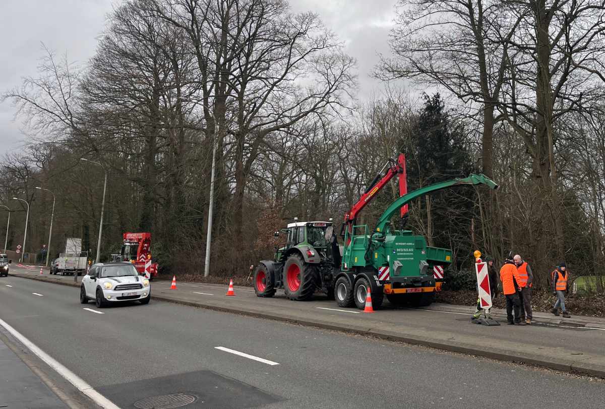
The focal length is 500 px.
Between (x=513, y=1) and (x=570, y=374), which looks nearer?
(x=570, y=374)

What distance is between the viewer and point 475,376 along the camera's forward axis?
6.81 m

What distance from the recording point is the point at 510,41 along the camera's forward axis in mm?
18562

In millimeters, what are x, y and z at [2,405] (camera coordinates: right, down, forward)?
(-3359, 2249, 5594)

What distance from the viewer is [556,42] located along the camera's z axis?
57.3ft

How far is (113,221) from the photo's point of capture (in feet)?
151

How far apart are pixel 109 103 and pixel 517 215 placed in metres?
24.7

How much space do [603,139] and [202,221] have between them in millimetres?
28523

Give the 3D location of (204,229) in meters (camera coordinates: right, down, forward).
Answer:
(-6.95, 1.75, 35.38)

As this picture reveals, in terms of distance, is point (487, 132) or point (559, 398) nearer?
point (559, 398)

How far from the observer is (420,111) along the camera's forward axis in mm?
29812

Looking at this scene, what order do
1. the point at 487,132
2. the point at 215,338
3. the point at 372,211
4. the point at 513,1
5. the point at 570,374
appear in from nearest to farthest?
the point at 570,374
the point at 215,338
the point at 513,1
the point at 487,132
the point at 372,211

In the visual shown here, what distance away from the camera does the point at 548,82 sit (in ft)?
59.0

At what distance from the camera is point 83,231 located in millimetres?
55062

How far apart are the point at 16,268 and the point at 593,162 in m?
61.4

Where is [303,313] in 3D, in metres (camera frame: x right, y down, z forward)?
(0.03, 2.97, 13.62)

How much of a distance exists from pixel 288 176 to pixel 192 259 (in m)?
9.28

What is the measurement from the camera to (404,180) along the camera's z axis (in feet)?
50.1

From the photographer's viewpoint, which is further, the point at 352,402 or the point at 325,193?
the point at 325,193

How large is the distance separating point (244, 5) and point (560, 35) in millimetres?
21582

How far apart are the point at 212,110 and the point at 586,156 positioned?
69.7 feet

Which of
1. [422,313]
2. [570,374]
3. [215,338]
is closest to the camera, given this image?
[570,374]

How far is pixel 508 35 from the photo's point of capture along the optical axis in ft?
61.1
